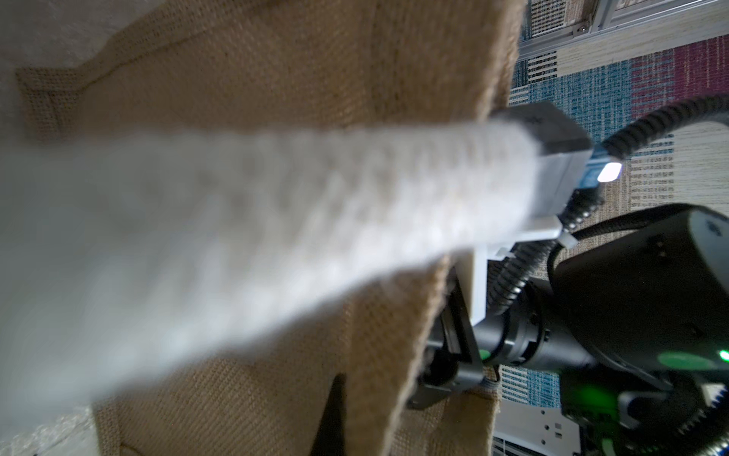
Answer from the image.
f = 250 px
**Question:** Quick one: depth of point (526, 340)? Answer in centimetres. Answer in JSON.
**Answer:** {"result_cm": 14.2}

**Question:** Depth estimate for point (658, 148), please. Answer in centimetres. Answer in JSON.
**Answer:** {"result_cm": 55.5}

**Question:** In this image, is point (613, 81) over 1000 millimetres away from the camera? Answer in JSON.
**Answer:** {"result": false}

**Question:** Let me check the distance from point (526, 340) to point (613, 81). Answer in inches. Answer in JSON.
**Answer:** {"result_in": 31.2}

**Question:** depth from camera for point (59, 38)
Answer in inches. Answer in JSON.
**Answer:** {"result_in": 6.1}

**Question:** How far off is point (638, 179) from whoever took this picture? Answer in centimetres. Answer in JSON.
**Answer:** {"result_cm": 57.7}

